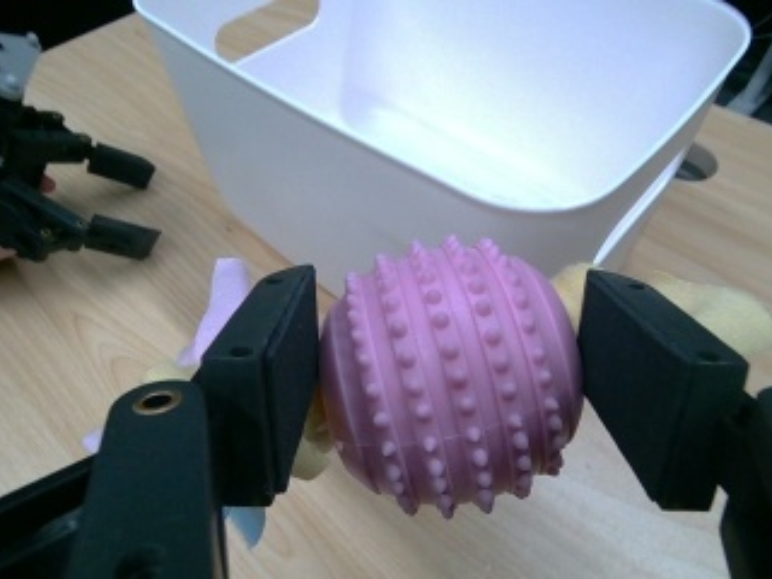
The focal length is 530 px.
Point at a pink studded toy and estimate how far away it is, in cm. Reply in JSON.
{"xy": [452, 389], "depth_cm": 9.1}
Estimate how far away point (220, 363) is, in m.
0.071
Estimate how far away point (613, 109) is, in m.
0.302
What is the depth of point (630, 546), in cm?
23.7
